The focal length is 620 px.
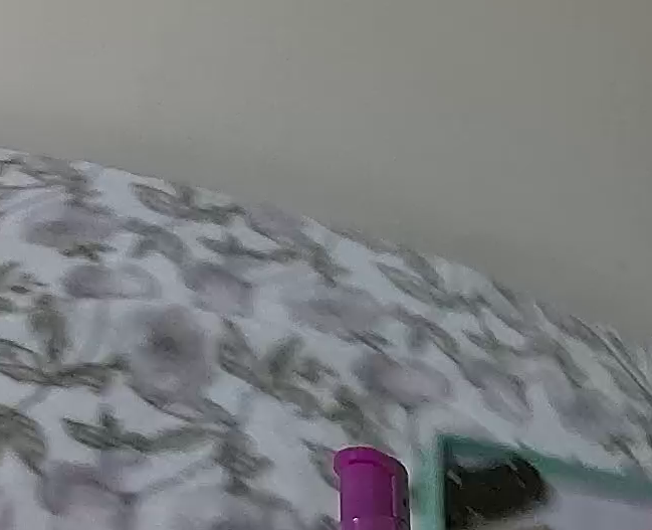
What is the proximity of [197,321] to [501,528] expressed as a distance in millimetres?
227

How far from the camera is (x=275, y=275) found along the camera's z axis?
0.454m

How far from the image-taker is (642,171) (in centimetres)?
48.2

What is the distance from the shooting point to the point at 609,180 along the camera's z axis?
49.2 cm

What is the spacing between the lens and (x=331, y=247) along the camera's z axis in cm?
49.8

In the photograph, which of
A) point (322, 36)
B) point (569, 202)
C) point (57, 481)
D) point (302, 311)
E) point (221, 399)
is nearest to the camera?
point (57, 481)

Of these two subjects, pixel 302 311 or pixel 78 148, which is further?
pixel 78 148

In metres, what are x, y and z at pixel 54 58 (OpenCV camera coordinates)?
(-0.232, -0.195, 0.488)

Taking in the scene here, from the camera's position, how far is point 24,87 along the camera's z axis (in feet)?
1.644

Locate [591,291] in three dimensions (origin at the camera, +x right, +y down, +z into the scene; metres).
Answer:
(0.247, 0.015, 0.547)

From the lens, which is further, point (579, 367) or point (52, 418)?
point (579, 367)

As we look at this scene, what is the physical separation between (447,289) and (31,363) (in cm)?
32.0

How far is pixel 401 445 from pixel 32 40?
455mm

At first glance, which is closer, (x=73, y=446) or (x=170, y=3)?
(x=73, y=446)

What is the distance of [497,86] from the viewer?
468 millimetres

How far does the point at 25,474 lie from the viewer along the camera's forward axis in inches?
11.09

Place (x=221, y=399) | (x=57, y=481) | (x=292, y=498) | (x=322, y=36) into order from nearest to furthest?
(x=57, y=481) < (x=292, y=498) < (x=221, y=399) < (x=322, y=36)

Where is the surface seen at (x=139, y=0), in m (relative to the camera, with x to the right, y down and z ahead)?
(-0.150, -0.226, 0.462)

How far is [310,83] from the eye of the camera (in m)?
0.486

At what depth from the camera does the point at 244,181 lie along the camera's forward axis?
0.531 meters

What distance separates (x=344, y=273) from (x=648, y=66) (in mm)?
301

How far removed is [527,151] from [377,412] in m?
0.260

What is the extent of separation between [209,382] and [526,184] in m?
0.312
